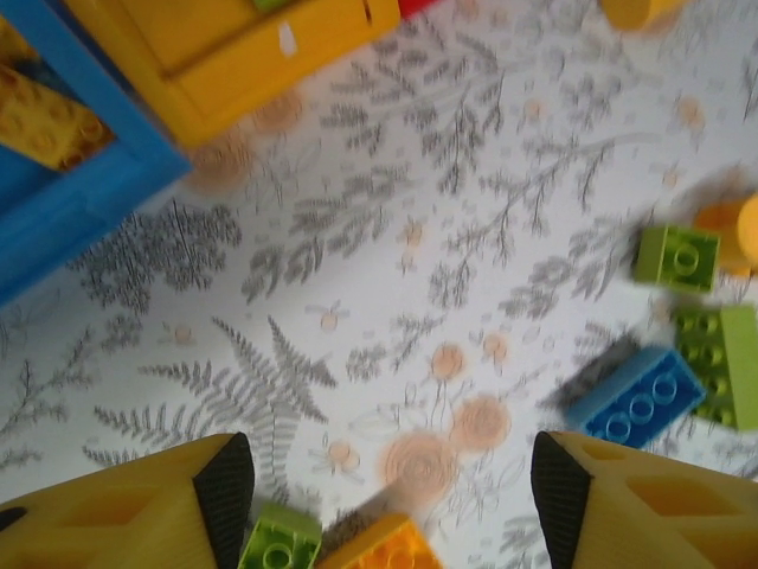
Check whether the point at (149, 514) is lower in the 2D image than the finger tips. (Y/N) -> Y.
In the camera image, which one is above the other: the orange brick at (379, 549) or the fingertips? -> In the camera image, the fingertips are above the orange brick at (379, 549).
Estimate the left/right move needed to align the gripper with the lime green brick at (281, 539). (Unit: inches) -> That's 2.0 inches to the left.
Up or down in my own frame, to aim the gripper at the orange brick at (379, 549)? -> For pointing at the orange brick at (379, 549), the required vertical shift in the gripper's own frame is down.
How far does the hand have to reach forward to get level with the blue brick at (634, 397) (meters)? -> About 0.115 meters.
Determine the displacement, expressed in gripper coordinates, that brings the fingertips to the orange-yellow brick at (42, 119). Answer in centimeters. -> Move the gripper 15.7 centimeters to the left, 4.9 centimeters up and 14.9 centimeters forward.
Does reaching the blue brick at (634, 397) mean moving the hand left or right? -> Right, as far as I can tell.
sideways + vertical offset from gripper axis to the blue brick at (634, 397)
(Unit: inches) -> To center the blue brick at (634, 397) on the tool axis, the gripper moves 4.9 inches to the right and 3.2 inches down.
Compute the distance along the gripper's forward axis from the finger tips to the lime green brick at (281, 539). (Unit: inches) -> Roughly 2.8 inches ahead of the tips.
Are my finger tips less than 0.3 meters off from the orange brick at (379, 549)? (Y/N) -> Y
